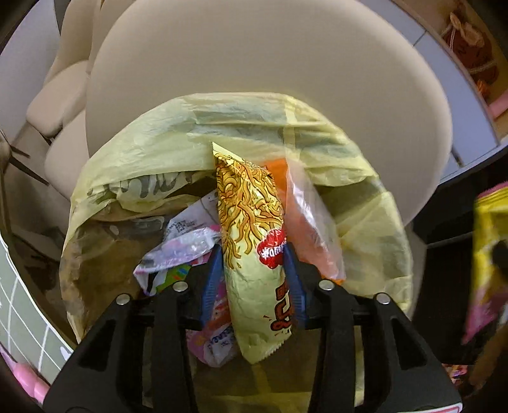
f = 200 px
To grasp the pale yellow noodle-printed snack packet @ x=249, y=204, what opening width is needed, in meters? Looks like 0.033 meters.
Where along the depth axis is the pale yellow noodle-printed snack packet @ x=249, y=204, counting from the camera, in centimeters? 10.6 centimeters or so.
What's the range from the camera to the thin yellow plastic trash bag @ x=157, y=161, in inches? Approximately 3.8 inches.
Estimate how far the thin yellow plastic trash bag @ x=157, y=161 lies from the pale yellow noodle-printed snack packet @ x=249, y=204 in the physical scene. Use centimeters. Just about 5.6 centimeters.
